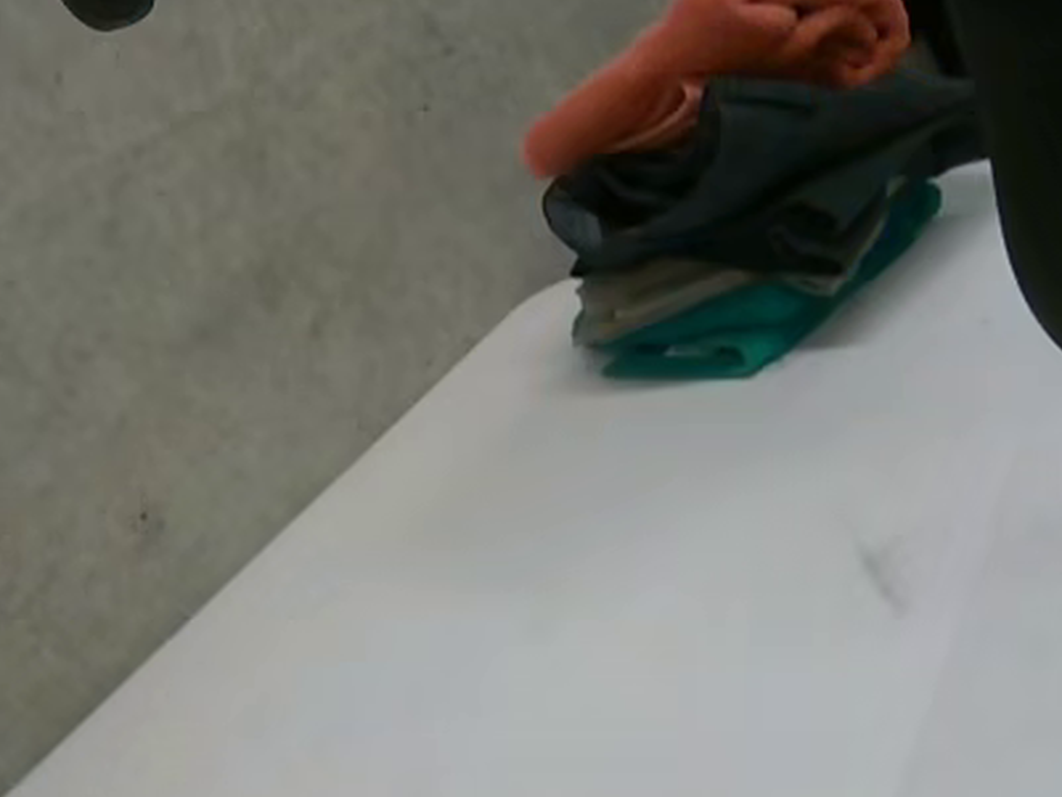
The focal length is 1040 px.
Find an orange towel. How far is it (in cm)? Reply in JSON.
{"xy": [758, 14], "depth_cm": 57.6}
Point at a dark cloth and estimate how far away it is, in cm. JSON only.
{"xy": [787, 165], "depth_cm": 55.1}
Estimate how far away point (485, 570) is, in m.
0.56
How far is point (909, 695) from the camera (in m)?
0.34
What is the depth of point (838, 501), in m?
0.45
